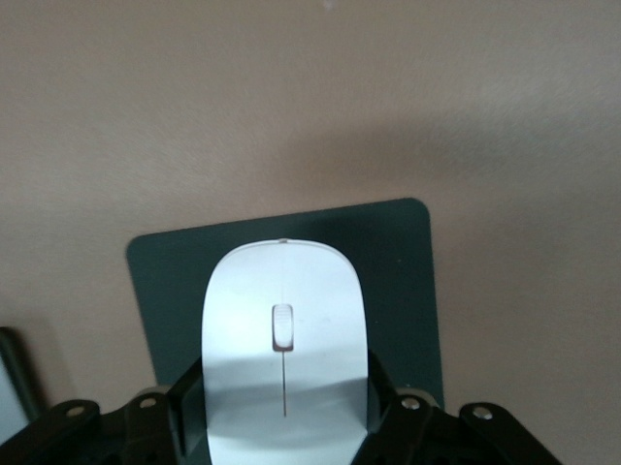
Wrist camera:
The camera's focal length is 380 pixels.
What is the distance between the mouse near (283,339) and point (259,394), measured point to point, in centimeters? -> 2.1cm.
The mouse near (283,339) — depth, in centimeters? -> 12.3cm.
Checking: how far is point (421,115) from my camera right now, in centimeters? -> 18.9cm.
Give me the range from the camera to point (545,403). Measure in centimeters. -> 21.7cm.
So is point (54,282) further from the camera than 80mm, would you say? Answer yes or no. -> Yes.
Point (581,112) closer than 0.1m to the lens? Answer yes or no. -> No.
